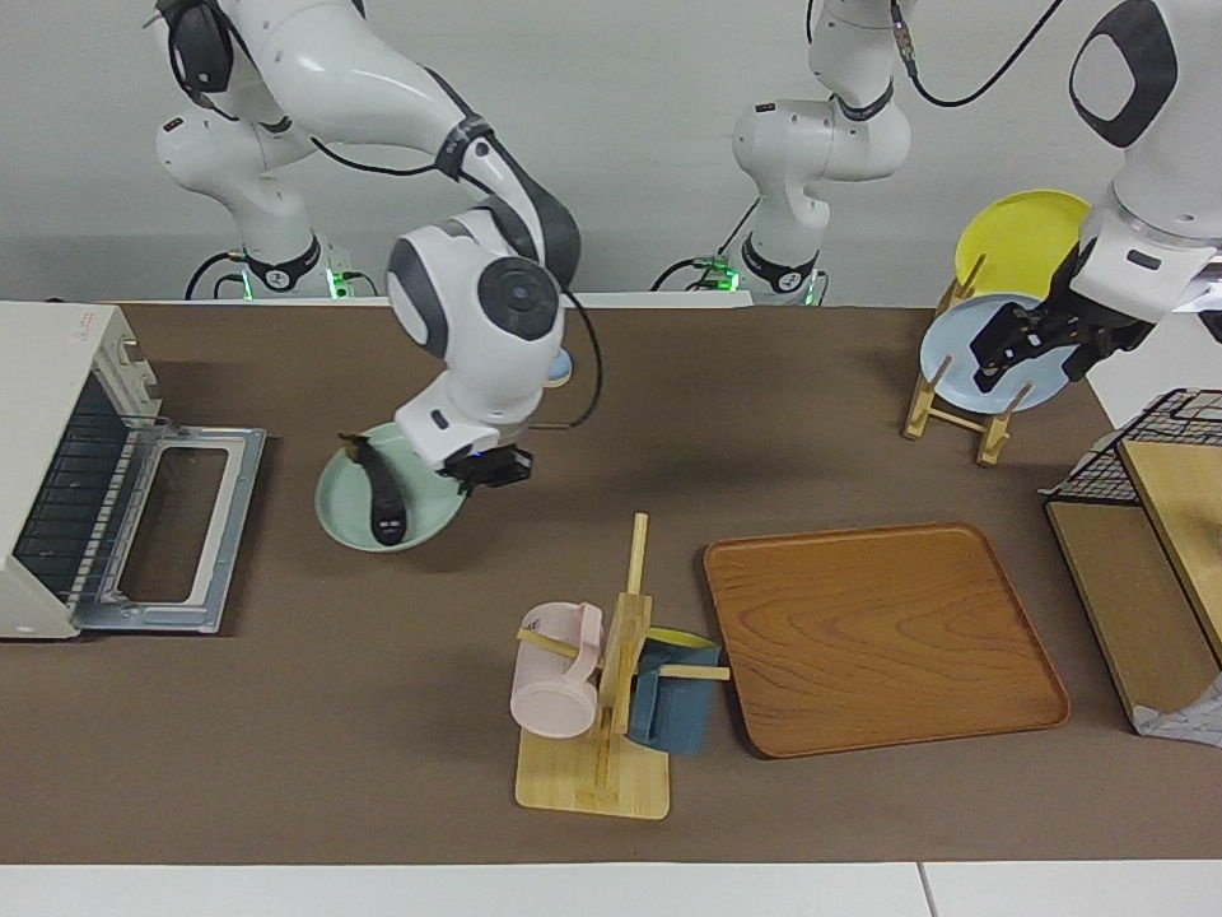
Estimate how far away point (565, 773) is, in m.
0.828
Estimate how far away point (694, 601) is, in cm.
95.5
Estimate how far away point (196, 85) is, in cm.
79.5
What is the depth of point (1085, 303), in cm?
63.4
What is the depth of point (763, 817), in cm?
81.3
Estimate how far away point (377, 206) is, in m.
1.817
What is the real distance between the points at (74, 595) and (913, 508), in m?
1.044
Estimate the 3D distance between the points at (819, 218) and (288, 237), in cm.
82.8
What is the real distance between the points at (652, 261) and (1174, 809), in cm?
147.1
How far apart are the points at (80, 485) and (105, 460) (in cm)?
4.4
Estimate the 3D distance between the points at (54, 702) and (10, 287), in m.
1.488
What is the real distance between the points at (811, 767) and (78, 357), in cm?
93.7
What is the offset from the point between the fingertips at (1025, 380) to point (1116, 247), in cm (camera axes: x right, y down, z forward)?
-5.2, -7.7, -18.7
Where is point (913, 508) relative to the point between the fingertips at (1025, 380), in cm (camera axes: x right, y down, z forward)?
3.0, 14.2, 28.1
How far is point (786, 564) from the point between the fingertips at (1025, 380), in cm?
34.2
